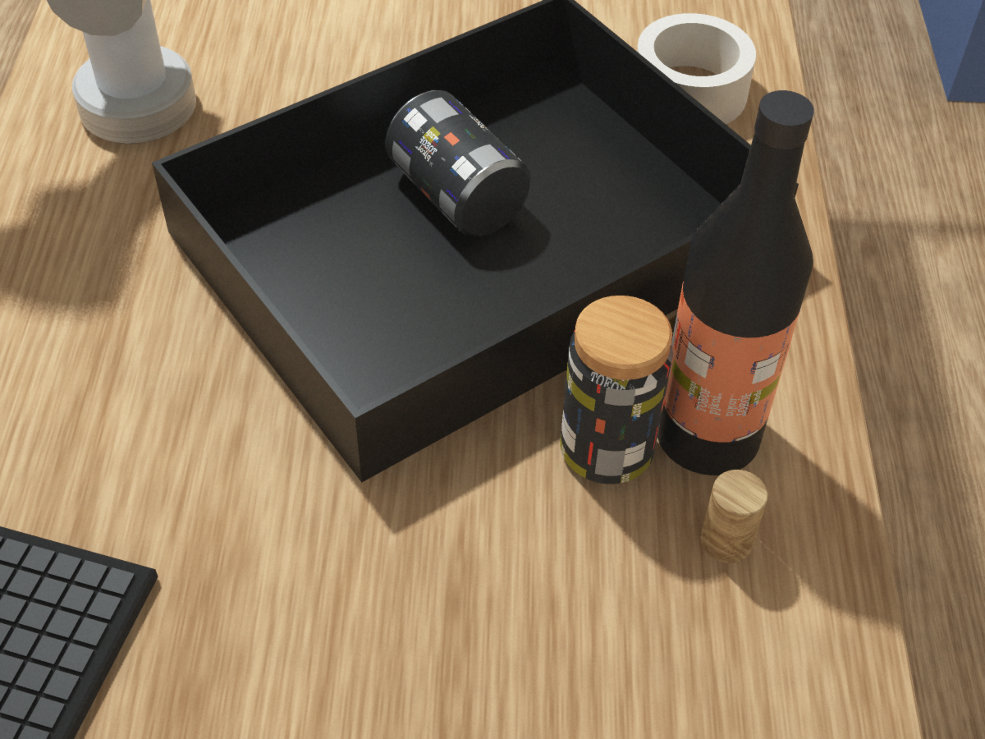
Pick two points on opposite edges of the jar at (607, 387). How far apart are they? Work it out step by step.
Real size ≈ 6.5 cm
Endpoints: (566, 380), (664, 399)
Apparent size = √((664 − 566)² + (399 − 380)²) = 100 px
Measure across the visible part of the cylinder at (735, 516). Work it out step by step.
Real size ≈ 3.4 cm
Endpoints: (707, 509), (758, 523)
Apparent size = √((758 − 707)² + (523 − 509)²) = 53 px
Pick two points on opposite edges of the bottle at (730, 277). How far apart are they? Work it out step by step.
Real size ≈ 7.4 cm
Endpoints: (686, 265), (803, 299)
Apparent size = √((803 − 686)² + (299 − 265)²) = 122 px
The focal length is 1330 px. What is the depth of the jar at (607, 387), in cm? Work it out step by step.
Distance = focal length × real size ÷ apparent size = 1330 × 6.5 ÷ 100 = 86.5 cm
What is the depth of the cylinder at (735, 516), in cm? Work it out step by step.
Distance = focal length × real size ÷ apparent size = 1330 × 3.4 ÷ 53 = 85.3 cm
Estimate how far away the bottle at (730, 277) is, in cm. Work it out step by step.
Distance = focal length × real size ÷ apparent size = 1330 × 7.4 ÷ 122 = 80.7 cm
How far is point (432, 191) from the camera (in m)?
1.063
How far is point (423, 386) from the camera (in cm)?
90.2
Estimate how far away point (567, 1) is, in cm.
117.4
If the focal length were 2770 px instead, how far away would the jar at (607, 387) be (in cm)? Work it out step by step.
Distance = focal length × real size ÷ apparent size = 2770 × 6.5 ÷ 100 = 180.1 cm
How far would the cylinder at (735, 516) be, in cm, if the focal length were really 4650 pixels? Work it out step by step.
Distance = focal length × real size ÷ apparent size = 4650 × 3.4 ÷ 53 = 298.3 cm
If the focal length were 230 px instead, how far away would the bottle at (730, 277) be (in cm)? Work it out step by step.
Distance = focal length × real size ÷ apparent size = 230 × 7.4 ÷ 122 = 14.0 cm
